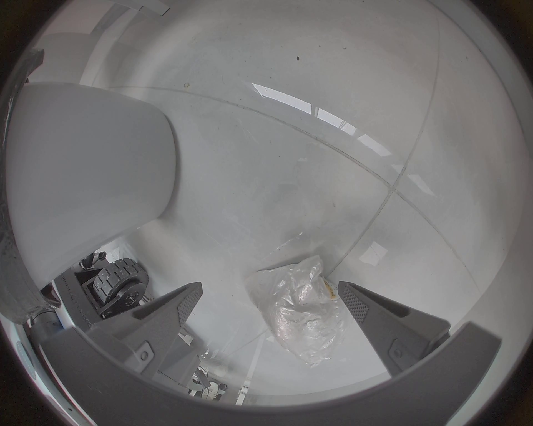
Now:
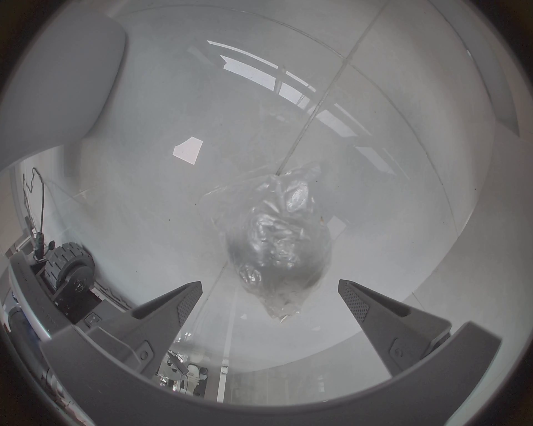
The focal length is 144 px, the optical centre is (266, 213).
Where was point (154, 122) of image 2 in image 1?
[222, 234]
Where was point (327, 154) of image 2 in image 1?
[359, 271]
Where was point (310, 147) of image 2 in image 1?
[346, 268]
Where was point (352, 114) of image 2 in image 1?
[387, 240]
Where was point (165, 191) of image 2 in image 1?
[232, 279]
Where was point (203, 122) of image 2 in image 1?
[265, 245]
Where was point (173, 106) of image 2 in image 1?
[238, 227]
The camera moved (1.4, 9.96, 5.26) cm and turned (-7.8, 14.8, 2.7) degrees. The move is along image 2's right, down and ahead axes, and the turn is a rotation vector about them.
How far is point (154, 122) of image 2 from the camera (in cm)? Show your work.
Match in image 1: (222, 234)
Lens distortion: too large to triangulate
Estimated depth ≈ 10.7 cm
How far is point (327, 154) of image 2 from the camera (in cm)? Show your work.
Match in image 1: (359, 271)
Lens distortion: too large to triangulate
Estimated depth ≈ 12.6 cm
